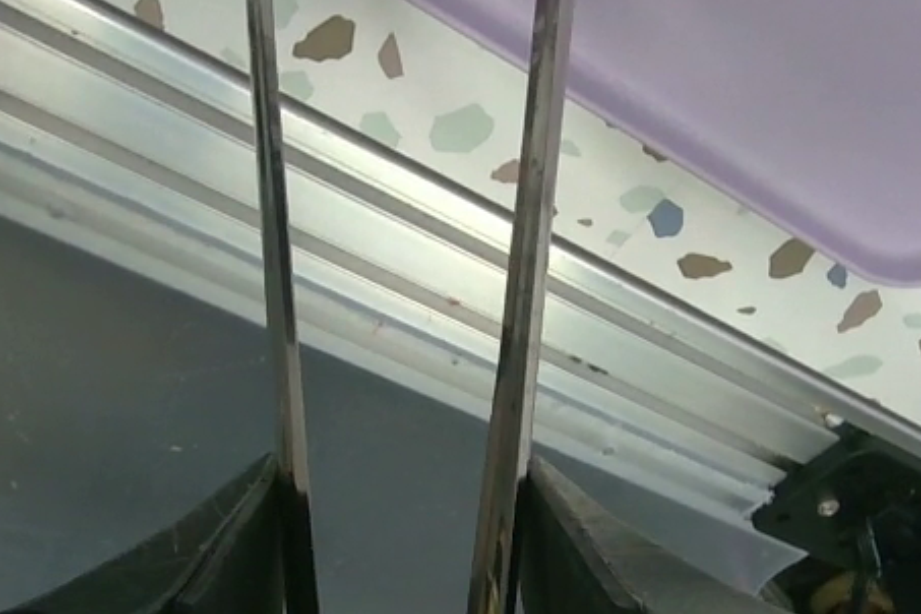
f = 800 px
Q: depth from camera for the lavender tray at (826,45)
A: ~9.0 in
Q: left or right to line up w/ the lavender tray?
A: right
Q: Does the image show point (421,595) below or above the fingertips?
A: below
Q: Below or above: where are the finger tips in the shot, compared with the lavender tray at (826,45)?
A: below
